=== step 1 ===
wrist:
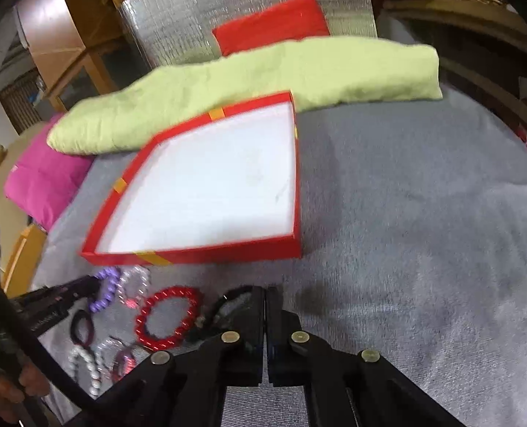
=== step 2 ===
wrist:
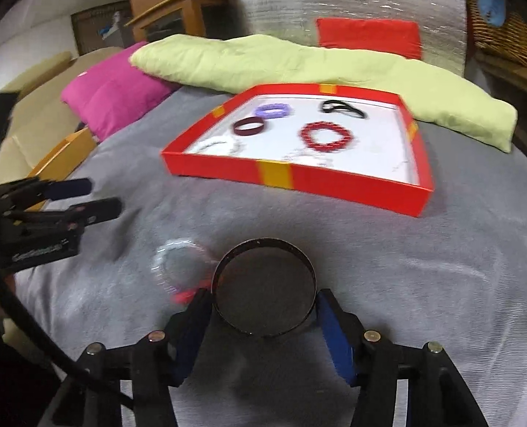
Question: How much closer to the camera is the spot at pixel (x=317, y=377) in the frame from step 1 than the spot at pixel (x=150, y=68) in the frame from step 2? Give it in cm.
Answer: 36.9 cm.

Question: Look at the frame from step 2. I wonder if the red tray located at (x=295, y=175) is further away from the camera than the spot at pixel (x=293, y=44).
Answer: Nope.

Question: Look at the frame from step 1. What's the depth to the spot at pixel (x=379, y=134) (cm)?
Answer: 24.2 cm.

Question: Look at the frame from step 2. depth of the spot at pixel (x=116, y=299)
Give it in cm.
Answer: 13.8 cm.

